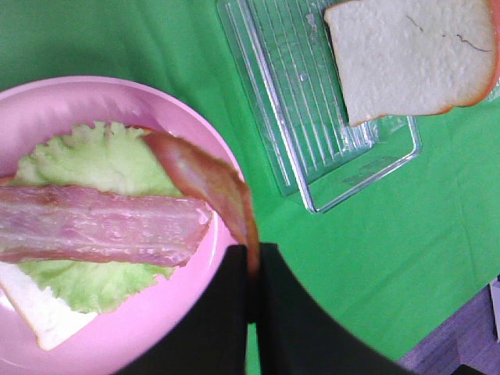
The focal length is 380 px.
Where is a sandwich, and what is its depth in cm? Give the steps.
Position in the image: (108, 207)
Endpoints: (83, 124), (142, 289)
Size in the image = sqrt((142 - 83)**2 + (289 - 124)**2) = 175 px
True size ~ 11.3 cm
Depth = focal length * true size / size in the image = 380 * 11.3 / 175 = 24.5 cm
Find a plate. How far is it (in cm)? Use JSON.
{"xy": [39, 109], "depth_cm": 23.4}
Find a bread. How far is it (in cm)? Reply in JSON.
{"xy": [414, 58], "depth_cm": 29.5}
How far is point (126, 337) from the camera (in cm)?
27.1
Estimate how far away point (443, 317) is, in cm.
46.1
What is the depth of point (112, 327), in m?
0.268
